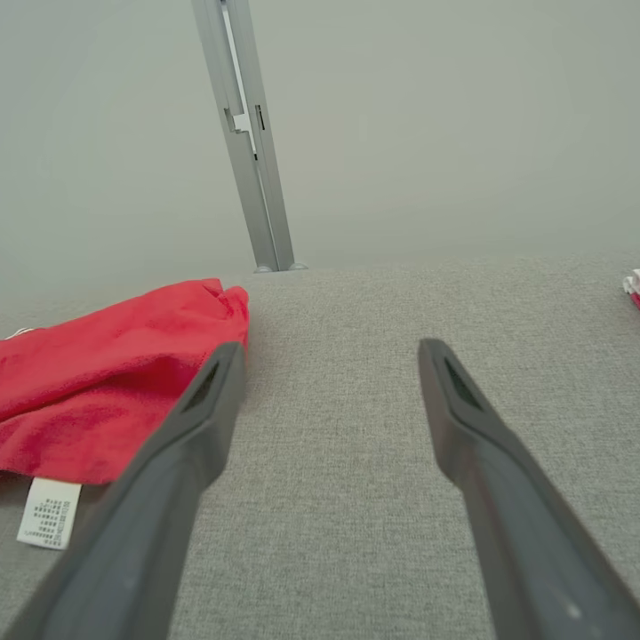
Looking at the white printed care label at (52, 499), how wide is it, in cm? roughly 2.6 centimeters
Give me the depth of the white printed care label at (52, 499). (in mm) Depth: 219 millimeters.
